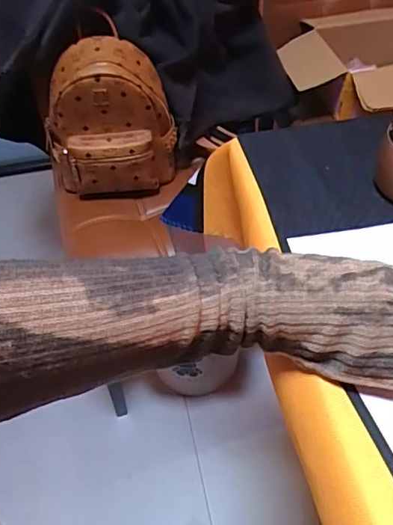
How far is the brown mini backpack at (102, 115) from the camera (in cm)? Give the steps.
Endpoints: (110, 35), (110, 193)
Actual size ~ 27.1 cm
Size in pixels = 193 - 35 = 158 px
Focal length ~ 520 px
Depth = focal length * actual size / size in pixels = 520 * 27.1 / 158 = 89.2 cm
